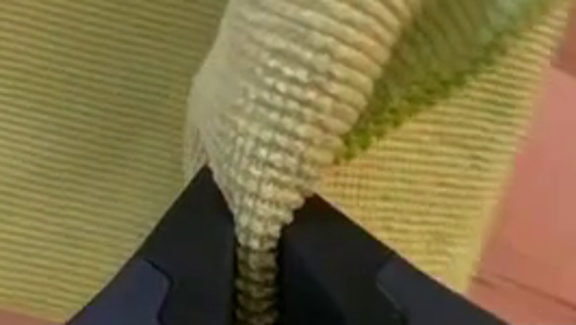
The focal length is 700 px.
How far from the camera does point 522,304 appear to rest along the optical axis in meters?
0.200

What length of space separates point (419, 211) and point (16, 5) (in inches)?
3.93

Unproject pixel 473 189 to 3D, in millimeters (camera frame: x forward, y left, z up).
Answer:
(170, -41, -5)

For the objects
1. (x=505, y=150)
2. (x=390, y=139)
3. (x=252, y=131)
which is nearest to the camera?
(x=252, y=131)

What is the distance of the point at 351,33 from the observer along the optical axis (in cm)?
9.1

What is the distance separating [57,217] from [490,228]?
0.356 feet

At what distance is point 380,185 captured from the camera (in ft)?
0.499

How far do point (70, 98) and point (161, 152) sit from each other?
0.025m

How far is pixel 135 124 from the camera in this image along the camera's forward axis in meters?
0.160

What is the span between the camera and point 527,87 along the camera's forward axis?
16.7 centimetres

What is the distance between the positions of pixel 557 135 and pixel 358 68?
11.0cm

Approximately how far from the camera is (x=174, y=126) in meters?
0.162

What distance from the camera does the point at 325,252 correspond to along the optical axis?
0.079m

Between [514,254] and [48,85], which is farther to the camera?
[514,254]

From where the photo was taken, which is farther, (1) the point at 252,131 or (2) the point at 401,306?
(1) the point at 252,131

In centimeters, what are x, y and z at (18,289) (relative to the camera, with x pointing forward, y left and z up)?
(16.4, 6.5, -3.1)

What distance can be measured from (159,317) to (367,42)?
0.151 ft

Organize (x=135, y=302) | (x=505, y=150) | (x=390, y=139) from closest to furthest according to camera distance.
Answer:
1. (x=135, y=302)
2. (x=390, y=139)
3. (x=505, y=150)

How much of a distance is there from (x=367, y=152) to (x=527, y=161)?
5.9 centimetres

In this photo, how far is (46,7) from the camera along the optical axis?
0.148 m

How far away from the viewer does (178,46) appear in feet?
0.515

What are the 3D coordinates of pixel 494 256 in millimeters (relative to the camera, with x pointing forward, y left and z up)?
(194, -51, -23)
